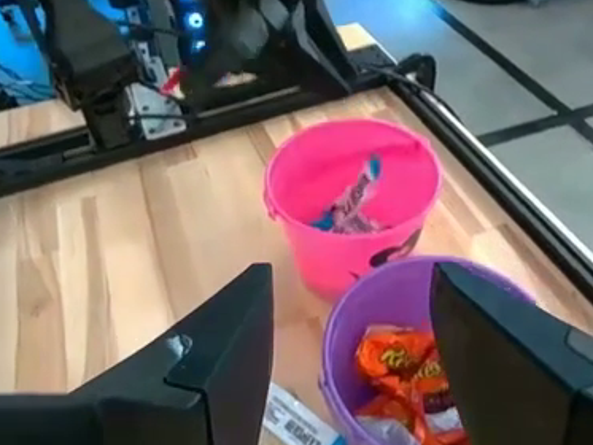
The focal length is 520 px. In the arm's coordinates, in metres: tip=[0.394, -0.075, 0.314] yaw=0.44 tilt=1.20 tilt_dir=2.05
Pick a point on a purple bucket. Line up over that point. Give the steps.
Purple bucket: at (385, 299)
Spot straight below the gripper: below the picture
Gap right in the picture ≈ 0.022 m
Gap up in the picture ≈ 0.163 m
Picture right, in the arm's axes = (cos(yaw), sin(yaw)) = (cos(0.44), sin(0.44)) = (0.905, 0.426)
Picture up, in the arm's axes = (-sin(yaw), cos(yaw)) = (-0.426, 0.905)
Move = gap right × picture right + gap up × picture up = 0.022 × (0.905, 0.426) + 0.163 × (-0.426, 0.905) = (-0.050, 0.157) m
New position = tip + move = (0.394, -0.075) + (-0.050, 0.157) = (0.344, 0.082) m
Length of the move = √((-0.050)² + 0.157²) = 0.165 m
Lined up before moving (within 0.02 m)? 0.165 ≥ 0.02, so no
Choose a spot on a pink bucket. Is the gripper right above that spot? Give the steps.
Pink bucket: at (321, 158)
Spot straight below the gripper: below the picture
Gap right in the picture ≈ -0.023 m
Gap up in the picture ≈ 0.328 m
Picture right, in the arm's axes = (cos(yaw), sin(yaw)) = (cos(0.44), sin(0.44)) = (0.905, 0.426)
Picture up, in the arm's axes = (-sin(yaw), cos(yaw)) = (-0.426, 0.905)
Move = gap right × picture right + gap up × picture up = -0.023 × (0.905, 0.426) + 0.328 × (-0.426, 0.905) = (-0.161, 0.287) m
New position = tip + move = (0.394, -0.075) + (-0.161, 0.287) = (0.233, 0.212) m
Length of the move = √((-0.161)² + 0.287²) = 0.329 m
Lined up (within 0.02 m)? 0.329 ≥ 0.02, so no
